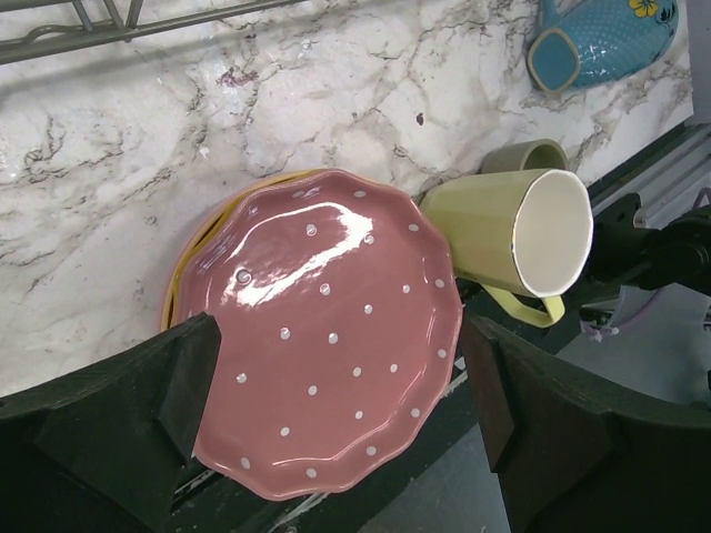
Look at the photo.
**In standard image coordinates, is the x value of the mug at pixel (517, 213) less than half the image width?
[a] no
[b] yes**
[a]

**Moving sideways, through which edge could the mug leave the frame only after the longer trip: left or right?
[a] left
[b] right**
[a]

